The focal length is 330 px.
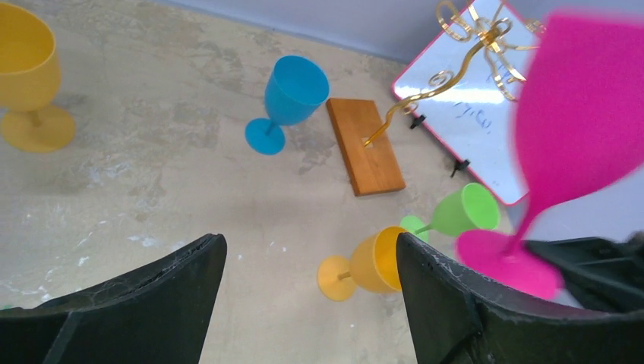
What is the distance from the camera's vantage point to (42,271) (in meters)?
0.37

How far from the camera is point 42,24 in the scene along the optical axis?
0.32 meters

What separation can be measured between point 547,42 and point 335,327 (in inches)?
18.36

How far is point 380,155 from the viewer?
0.67m

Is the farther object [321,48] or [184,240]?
[321,48]

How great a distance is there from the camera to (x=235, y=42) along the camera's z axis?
0.64 meters

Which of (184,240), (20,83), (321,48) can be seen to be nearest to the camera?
(20,83)

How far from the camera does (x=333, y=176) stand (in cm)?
62.2

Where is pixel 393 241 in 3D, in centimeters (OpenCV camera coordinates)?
(8.9, 7.6, 44.1)

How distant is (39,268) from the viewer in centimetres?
37.2

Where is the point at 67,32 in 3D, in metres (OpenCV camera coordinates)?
(-0.395, -0.232, 0.491)

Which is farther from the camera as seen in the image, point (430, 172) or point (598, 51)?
point (430, 172)

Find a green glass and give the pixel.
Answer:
(464,212)

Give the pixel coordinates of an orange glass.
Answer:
[372,265]

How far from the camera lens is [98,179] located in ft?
1.42

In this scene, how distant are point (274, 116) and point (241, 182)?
124 millimetres

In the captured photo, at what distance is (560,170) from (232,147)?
0.47 m

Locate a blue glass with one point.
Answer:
(292, 94)

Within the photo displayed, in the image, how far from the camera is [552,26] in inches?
6.23

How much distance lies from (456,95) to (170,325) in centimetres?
78.3
